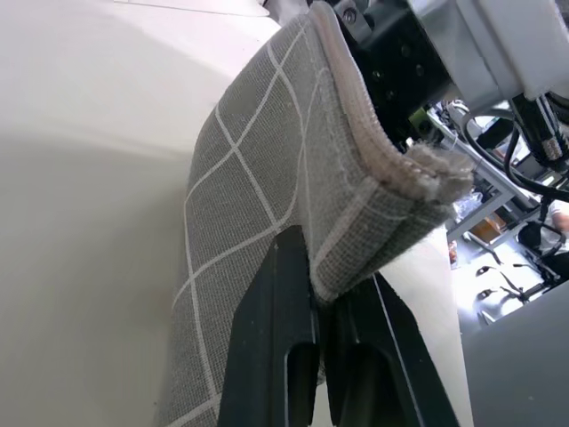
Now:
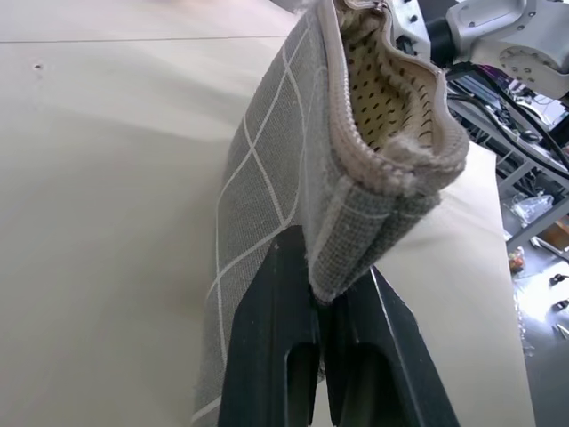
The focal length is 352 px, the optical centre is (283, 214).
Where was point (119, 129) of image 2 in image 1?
[16, 97]
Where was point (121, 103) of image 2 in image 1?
[20, 67]
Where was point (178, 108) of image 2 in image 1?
[95, 79]
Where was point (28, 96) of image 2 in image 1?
out of view
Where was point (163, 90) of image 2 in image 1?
[77, 57]
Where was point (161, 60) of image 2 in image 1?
[77, 23]
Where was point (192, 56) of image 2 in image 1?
[116, 24]
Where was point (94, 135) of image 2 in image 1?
out of view
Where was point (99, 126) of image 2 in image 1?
out of view
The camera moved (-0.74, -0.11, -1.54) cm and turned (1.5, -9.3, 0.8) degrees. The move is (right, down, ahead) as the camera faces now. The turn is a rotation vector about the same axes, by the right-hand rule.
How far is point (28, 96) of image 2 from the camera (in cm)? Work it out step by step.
Match in image 1: out of view, so can't triangulate
Estimated depth: about 21.3 cm
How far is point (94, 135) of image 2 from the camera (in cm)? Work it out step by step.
Match in image 1: out of view, so can't triangulate
Estimated depth: about 21.4 cm
